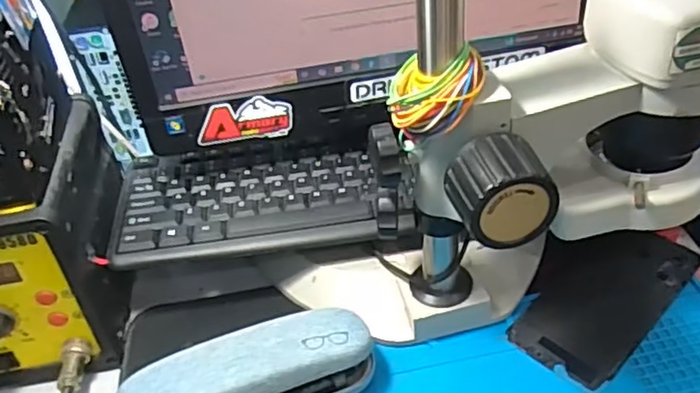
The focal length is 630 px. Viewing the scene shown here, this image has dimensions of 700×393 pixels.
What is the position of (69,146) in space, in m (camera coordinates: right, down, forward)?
(-0.187, -0.033, 0.430)

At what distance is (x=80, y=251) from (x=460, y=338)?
259 millimetres

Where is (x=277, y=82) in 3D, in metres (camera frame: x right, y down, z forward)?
(-0.053, -0.084, 0.465)

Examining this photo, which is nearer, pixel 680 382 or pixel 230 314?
pixel 680 382

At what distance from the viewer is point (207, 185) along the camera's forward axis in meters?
0.501

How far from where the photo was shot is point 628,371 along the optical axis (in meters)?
0.404

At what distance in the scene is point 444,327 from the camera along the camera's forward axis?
1.431 feet

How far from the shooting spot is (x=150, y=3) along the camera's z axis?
1.375ft

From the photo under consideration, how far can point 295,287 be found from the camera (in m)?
0.476

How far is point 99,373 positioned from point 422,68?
31.1 centimetres

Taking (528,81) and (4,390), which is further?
(4,390)

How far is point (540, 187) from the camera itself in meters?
0.313

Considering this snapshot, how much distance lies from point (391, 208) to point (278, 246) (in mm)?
102

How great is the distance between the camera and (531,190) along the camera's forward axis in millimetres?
312

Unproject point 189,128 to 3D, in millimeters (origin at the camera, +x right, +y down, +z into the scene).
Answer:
(-118, -51, 470)

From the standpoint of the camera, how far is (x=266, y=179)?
1.648 ft

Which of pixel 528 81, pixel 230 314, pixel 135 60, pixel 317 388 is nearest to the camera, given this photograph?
pixel 528 81

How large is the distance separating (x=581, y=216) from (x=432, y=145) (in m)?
0.107

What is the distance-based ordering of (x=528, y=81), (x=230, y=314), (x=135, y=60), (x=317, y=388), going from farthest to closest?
(x=230, y=314) → (x=135, y=60) → (x=317, y=388) → (x=528, y=81)

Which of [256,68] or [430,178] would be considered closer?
[430,178]

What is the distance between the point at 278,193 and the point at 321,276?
0.240ft

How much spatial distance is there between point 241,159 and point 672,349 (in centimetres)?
35.1

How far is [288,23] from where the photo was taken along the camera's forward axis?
1.430 feet
